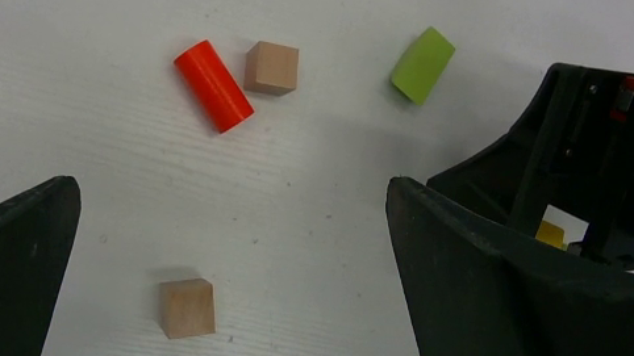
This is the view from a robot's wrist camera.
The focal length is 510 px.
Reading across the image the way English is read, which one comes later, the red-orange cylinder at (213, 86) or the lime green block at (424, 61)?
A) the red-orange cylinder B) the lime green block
B

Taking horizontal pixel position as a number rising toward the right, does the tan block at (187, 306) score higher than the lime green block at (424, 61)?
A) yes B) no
B

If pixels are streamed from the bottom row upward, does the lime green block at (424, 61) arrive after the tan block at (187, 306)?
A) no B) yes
B

